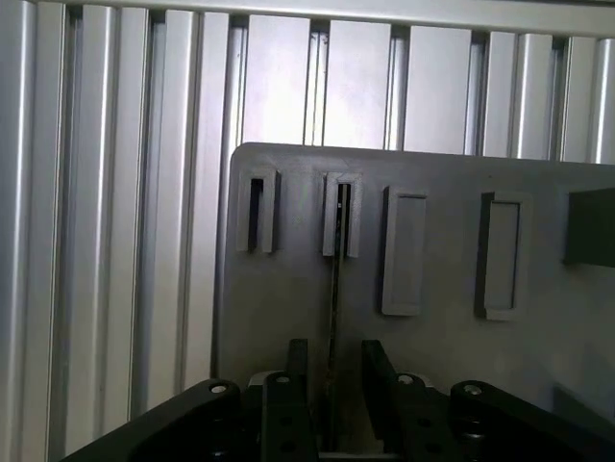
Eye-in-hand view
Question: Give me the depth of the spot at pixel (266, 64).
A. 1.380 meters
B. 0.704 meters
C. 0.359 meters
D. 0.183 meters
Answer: D

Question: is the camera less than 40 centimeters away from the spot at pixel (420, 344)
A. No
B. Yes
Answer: B

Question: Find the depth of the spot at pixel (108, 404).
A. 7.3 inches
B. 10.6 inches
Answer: A

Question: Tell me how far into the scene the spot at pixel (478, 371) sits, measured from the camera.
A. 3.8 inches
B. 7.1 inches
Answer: B

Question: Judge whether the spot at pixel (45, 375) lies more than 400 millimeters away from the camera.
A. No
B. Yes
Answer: A

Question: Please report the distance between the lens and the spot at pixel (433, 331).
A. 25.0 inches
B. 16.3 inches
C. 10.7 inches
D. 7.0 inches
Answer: D

